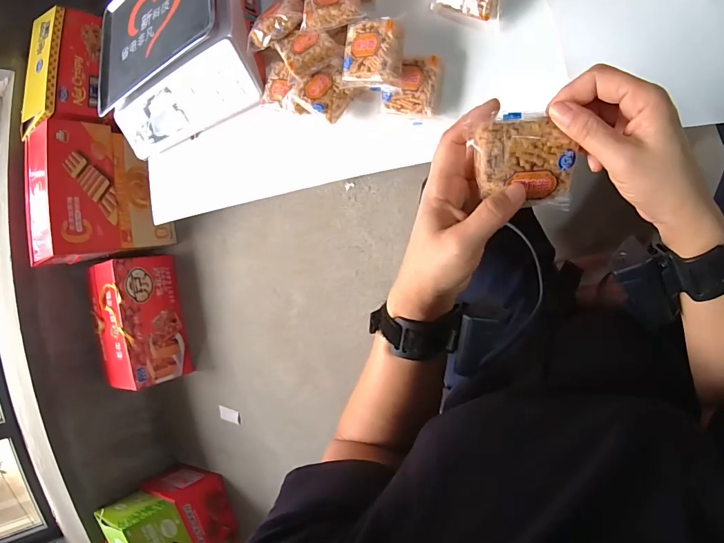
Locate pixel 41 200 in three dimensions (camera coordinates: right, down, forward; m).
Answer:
(-0.943, -0.187, 0.974)

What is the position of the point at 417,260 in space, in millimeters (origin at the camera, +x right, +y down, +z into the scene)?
(39, -8, 299)

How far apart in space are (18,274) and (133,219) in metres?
0.47

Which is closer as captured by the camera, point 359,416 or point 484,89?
point 359,416

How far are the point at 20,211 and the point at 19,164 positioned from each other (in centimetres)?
15.9

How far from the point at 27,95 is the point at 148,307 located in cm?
83.0

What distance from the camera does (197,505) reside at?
1288 millimetres

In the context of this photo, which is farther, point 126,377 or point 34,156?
point 126,377

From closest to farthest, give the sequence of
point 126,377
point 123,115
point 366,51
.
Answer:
point 366,51, point 123,115, point 126,377

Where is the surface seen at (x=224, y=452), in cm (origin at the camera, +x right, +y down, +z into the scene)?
(-50.4, 67.1, 140.8)

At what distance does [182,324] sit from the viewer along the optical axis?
142.0 cm

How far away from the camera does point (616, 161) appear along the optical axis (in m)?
0.21

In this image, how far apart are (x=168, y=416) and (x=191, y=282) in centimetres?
53.2

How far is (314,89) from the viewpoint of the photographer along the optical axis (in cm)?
48.1

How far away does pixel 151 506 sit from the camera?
3.939ft

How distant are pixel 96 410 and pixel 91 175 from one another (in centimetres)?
83.3

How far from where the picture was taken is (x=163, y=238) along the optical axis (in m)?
1.37

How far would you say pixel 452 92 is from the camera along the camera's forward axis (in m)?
0.44

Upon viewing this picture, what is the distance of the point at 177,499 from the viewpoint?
1.28 m

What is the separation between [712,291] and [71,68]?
1582 millimetres

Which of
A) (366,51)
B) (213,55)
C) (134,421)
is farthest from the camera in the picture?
(134,421)

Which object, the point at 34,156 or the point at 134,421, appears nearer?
the point at 34,156

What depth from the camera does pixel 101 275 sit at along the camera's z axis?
1.20m
